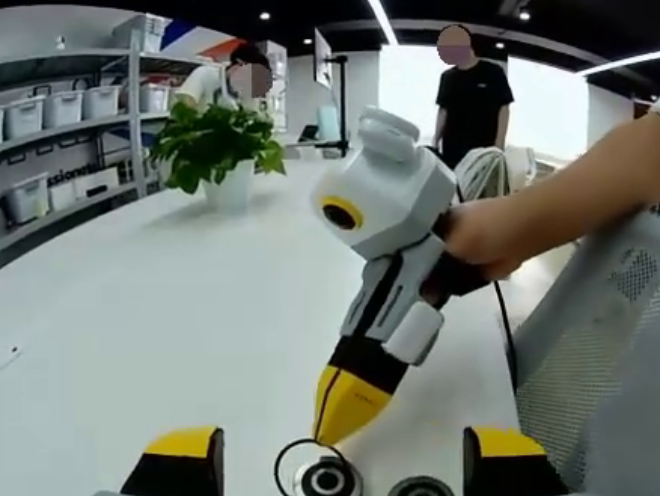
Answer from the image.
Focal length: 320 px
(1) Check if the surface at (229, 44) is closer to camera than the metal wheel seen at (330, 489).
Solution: no
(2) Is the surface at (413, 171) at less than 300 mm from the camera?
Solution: yes
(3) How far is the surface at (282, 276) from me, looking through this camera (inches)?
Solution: 17.6
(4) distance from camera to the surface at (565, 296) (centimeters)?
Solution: 23.7
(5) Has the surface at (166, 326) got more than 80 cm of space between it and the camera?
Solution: no
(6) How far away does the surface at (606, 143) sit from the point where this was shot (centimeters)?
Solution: 18.6
